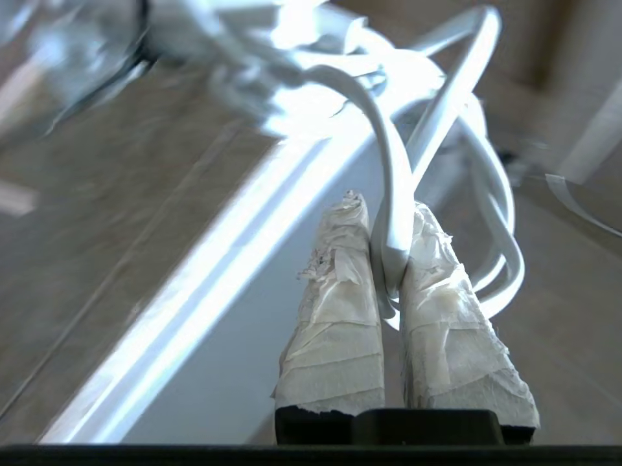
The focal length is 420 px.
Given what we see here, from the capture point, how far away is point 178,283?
0.484m

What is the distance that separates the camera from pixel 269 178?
1.588 feet

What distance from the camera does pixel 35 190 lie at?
0.580 metres

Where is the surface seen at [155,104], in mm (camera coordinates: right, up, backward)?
(-197, 164, -546)

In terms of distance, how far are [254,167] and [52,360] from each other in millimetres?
323

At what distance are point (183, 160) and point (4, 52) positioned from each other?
203 mm

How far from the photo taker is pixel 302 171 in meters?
0.500

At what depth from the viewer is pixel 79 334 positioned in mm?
499

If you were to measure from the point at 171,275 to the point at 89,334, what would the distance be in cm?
11.8

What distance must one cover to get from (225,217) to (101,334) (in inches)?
7.63

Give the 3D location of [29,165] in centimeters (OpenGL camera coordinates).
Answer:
(-38.2, 9.2, -59.6)

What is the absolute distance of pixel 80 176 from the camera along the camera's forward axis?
1.823ft

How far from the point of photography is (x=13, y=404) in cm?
50.2

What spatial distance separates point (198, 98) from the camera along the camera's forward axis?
1.737ft

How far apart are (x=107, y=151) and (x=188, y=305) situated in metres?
0.226

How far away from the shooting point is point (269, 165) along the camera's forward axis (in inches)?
18.90

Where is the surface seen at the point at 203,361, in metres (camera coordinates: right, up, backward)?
(-0.141, -0.171, -0.565)

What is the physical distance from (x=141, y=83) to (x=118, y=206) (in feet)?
0.549
